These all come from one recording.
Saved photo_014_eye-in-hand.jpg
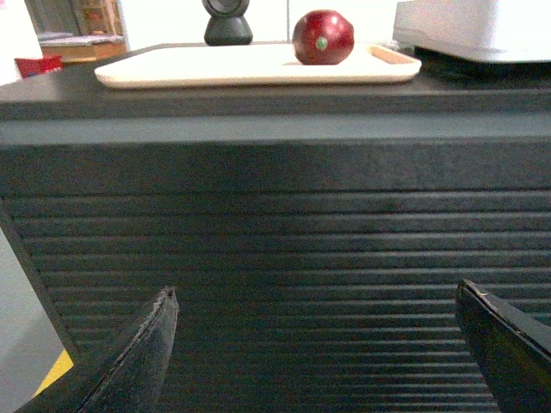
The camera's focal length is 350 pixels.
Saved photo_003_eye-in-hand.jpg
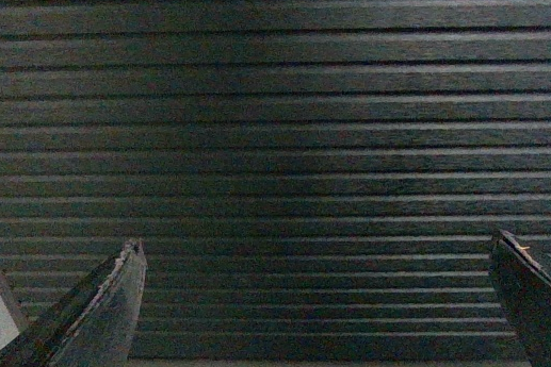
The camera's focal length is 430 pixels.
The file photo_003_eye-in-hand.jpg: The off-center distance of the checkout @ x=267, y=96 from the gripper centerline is 1.4 centimetres to the left.
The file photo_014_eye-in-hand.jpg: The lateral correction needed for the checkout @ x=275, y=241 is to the left.
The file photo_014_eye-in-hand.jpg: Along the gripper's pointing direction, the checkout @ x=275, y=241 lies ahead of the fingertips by 19.7 centimetres.
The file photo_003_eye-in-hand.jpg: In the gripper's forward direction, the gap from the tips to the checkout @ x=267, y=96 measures 21.3 centimetres.
